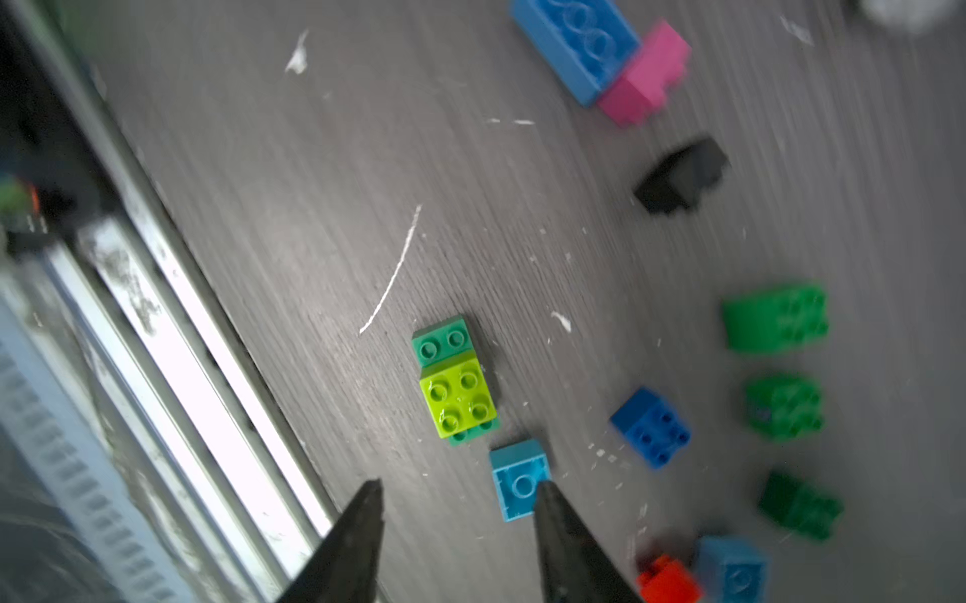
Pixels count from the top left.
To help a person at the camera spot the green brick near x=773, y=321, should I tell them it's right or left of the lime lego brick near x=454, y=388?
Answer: right
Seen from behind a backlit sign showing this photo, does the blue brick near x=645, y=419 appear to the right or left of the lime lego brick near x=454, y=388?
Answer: left
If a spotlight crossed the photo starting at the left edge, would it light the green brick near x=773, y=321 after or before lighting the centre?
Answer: after
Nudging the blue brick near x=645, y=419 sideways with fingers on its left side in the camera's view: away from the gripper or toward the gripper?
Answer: away from the gripper
